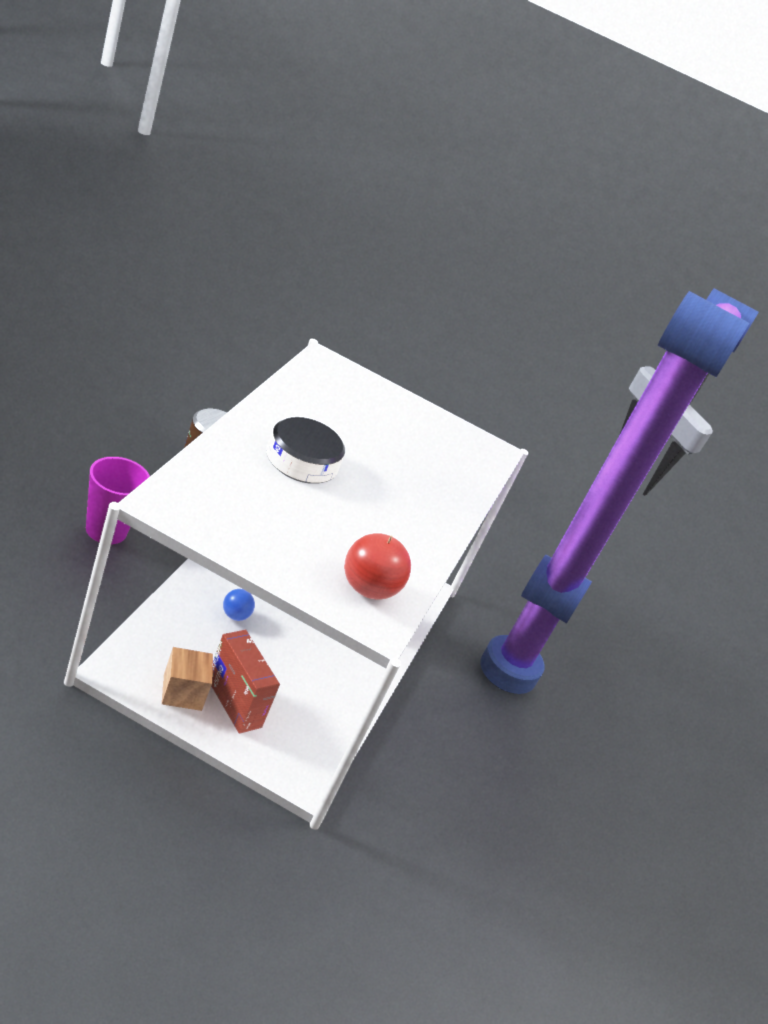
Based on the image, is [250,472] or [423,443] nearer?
[250,472]

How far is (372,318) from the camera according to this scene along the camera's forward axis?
7.252 ft

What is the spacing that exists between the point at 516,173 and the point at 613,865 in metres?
2.338

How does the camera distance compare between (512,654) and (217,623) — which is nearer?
(217,623)

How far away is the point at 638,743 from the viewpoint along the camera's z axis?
1.512 m

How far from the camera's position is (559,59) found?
4535 mm

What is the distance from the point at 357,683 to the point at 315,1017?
1.410 feet

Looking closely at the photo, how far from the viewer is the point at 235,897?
3.700ft

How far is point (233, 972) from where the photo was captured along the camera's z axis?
1066 mm

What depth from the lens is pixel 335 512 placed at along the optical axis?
1.232 meters

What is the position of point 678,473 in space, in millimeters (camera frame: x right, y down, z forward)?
(558, -73, 2145)

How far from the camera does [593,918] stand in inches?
49.59

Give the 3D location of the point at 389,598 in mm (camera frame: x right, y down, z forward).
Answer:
(6, 88, 1150)

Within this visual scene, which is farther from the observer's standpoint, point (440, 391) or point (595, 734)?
point (440, 391)

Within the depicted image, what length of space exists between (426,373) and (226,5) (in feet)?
6.619

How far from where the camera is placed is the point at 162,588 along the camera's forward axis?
1412 mm

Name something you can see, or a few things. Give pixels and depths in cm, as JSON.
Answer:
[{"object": "cup", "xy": [100, 497], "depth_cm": 140.7}, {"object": "cube", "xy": [187, 678], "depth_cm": 124.8}]

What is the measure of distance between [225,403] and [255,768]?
28.76 inches
